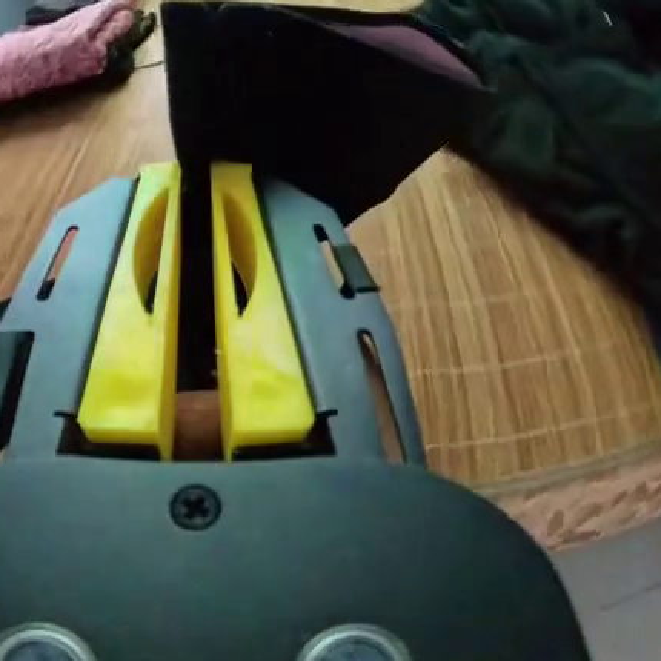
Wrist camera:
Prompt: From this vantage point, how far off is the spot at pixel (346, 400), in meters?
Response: ~0.074m

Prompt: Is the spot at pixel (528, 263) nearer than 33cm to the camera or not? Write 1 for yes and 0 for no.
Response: 0

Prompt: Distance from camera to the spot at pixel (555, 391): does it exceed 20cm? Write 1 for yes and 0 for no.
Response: 1

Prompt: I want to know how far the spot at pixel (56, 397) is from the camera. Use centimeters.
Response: ~6.1cm

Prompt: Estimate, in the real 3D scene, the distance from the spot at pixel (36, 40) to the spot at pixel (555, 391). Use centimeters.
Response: ~98.4cm

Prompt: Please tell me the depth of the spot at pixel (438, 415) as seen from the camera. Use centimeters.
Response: ~36.2cm

